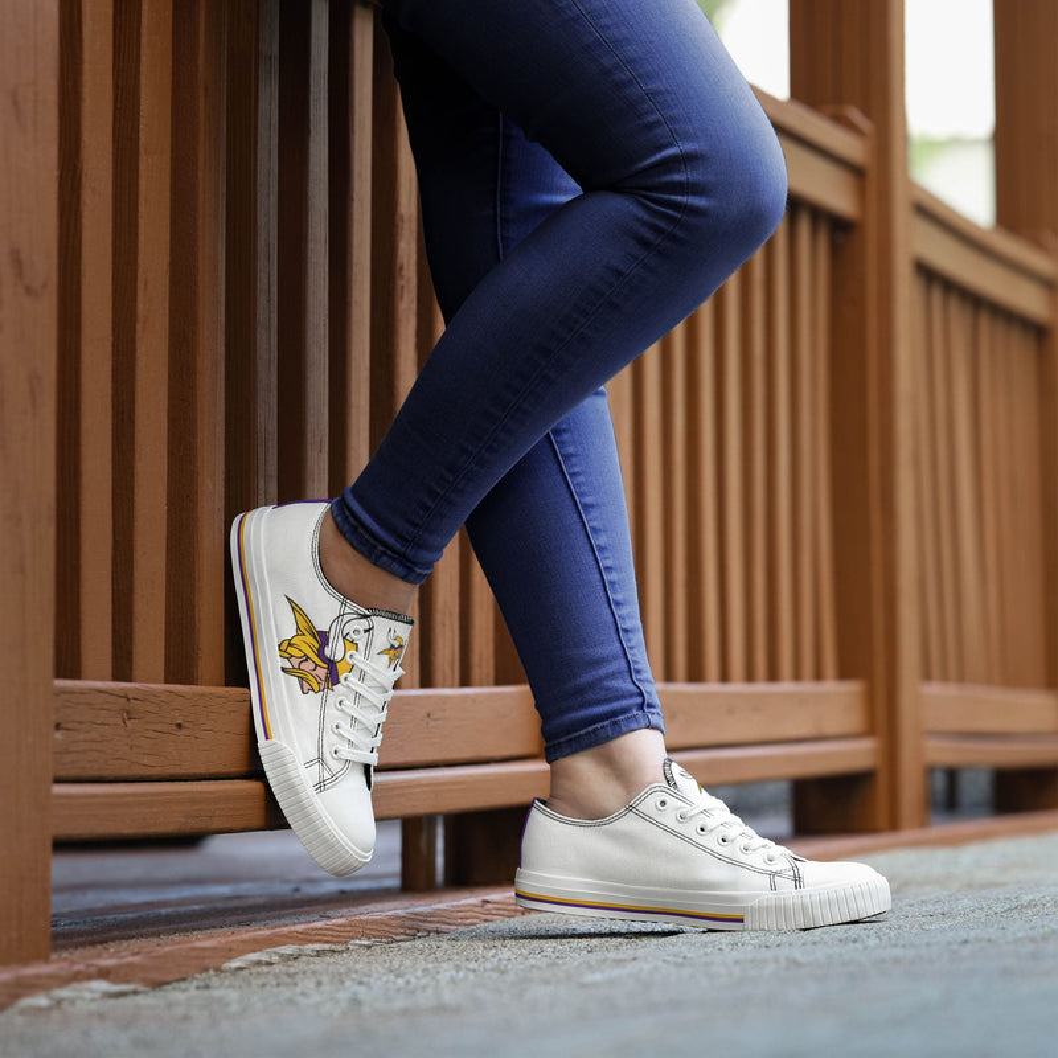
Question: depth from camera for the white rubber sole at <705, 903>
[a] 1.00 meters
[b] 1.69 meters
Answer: b

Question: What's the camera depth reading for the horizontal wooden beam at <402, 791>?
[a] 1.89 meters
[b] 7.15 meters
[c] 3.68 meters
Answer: a

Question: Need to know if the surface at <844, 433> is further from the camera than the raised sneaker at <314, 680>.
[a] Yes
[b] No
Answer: a

